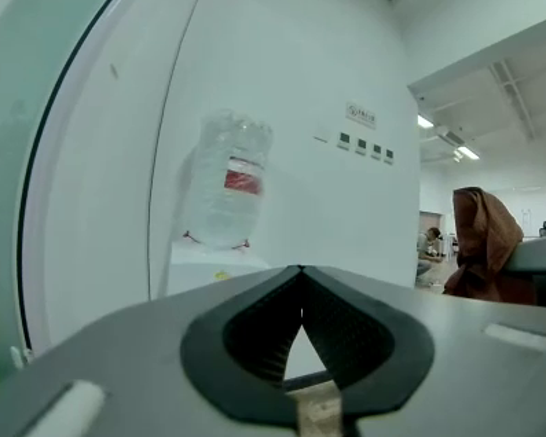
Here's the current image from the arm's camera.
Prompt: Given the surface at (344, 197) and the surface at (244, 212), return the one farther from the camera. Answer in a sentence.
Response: From the camera's viewpoint, the farther of the surface at (344, 197) and the surface at (244, 212) is the surface at (344, 197).

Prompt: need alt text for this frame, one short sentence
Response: A black gripper over a grey surface, with a large clear water jug against a white wall and a brown cloth off to the right.

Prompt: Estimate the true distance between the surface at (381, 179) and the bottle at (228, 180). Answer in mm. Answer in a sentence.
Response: The Euclidean distance from the surface at (381, 179) to the bottle at (228, 180) measures 967 mm.

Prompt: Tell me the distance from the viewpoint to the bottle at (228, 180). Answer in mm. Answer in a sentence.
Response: The bottle at (228, 180) lies at roughly 610 mm from the camera.

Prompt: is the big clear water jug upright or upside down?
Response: upside down

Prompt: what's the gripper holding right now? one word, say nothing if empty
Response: nothing

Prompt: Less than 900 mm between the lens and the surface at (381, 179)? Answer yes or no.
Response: No.

